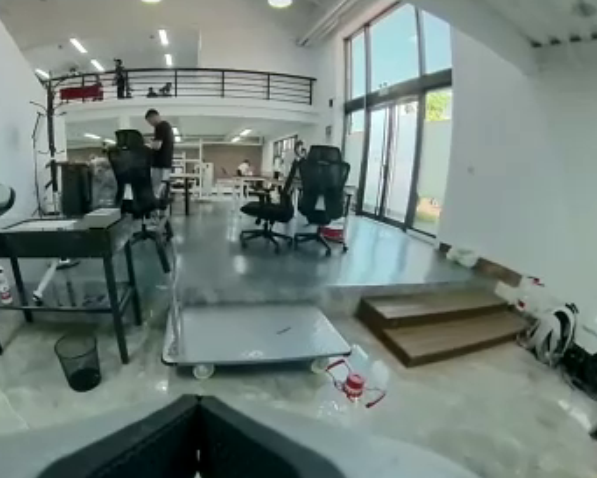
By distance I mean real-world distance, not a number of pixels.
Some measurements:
<question>Compute the norm of the vector from pixel 39,97 to pixel 379,361. Tell me briefly.</question>
<answer>Around 5.8 m, point to point.</answer>
<question>Estimate how far from the lens pixel 398,109 is. Tell me briefly.</question>
<answer>I'd say 5.2 m.</answer>
<question>Work out whether pixel 379,361 or pixel 170,286 is the more distant one. Tell me briefly.</question>
<answer>That would be pixel 379,361.</answer>
<question>please estimate depth for pixel 198,368
Tell me briefly.</question>
<answer>1.3 m, roughly.</answer>
<question>Is it more than 6 m from the camera to pixel 39,97? Write 1 for yes and 0 for no.</question>
<answer>0</answer>
<question>Give the depth of pixel 300,412 relative to the camera. Tell me briefly.</question>
<answer>Close to 1.2 m.</answer>
